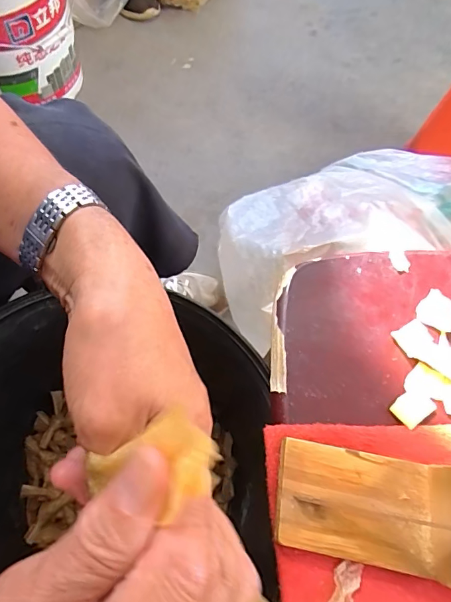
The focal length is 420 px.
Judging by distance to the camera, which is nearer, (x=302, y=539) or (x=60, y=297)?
(x=60, y=297)

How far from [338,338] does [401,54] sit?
1.076m

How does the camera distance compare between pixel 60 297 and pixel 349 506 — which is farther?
pixel 349 506

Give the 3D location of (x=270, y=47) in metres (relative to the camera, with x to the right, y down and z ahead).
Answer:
(0.104, -0.634, 1.043)

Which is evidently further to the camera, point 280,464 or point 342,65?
point 342,65

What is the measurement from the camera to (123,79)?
0.937m

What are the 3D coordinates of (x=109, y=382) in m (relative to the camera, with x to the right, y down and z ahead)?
(-0.049, 0.033, 0.170)

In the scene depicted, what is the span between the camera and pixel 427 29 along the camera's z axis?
1.116m

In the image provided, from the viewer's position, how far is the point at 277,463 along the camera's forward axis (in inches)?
11.45

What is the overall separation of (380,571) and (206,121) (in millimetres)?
939

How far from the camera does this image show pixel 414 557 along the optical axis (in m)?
0.266

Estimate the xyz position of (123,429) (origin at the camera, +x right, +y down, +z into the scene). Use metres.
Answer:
(-0.042, 0.051, 0.168)

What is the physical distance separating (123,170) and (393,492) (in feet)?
0.949

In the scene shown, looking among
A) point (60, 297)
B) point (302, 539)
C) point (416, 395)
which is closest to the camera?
point (60, 297)

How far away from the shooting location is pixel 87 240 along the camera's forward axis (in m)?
0.192

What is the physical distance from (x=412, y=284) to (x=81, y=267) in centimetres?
26.5

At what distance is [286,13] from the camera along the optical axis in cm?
112.2

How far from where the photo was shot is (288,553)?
0.273 meters

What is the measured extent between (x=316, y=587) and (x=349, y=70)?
1.125 meters

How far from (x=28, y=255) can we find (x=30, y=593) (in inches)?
5.82

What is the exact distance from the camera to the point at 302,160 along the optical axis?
961 millimetres

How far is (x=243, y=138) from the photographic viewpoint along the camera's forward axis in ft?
3.253

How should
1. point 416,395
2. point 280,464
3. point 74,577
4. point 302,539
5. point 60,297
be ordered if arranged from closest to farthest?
point 74,577 < point 60,297 < point 302,539 < point 280,464 < point 416,395
